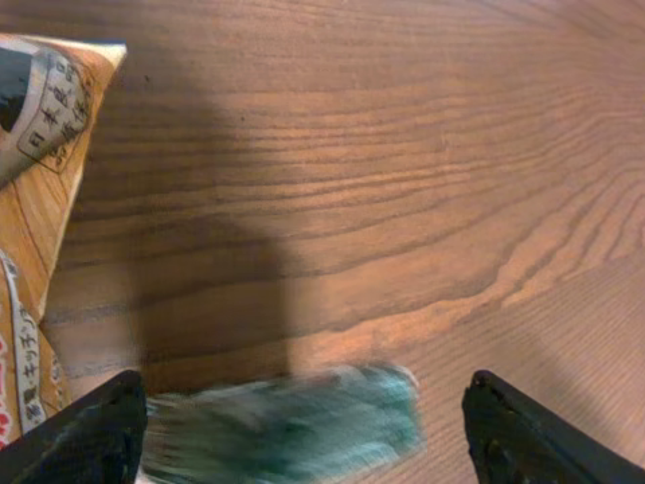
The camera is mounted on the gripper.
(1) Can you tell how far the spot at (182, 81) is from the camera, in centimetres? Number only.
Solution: 16.7
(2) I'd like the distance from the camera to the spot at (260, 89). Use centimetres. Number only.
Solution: 18.7
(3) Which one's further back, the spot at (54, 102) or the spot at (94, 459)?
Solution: spot at (54, 102)
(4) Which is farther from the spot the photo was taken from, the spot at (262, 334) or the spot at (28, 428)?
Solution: spot at (262, 334)
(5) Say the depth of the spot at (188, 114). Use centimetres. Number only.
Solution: 16.7
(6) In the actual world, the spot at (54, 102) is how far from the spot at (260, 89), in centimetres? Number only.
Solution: 10.4
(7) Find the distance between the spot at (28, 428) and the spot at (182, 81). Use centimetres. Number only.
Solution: 13.1
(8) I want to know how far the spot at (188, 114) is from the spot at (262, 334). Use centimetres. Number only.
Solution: 9.1
